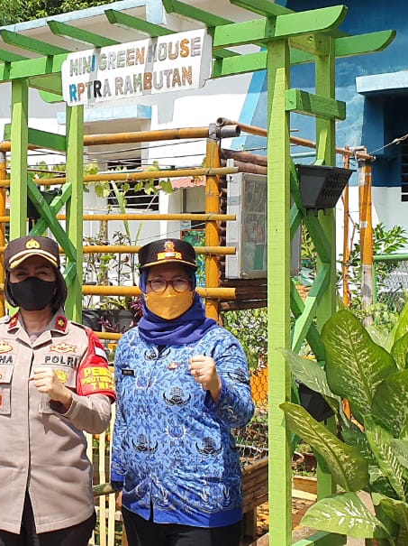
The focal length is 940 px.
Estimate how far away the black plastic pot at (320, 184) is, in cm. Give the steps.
Endpoints: (296, 171), (352, 171)
Real span ≈ 23.5 cm
Span in pixels = 352 − 296 = 56 px
Depth = focal length × real span ÷ span in pixels = 940 × 23.5 ÷ 56 = 394.5 cm
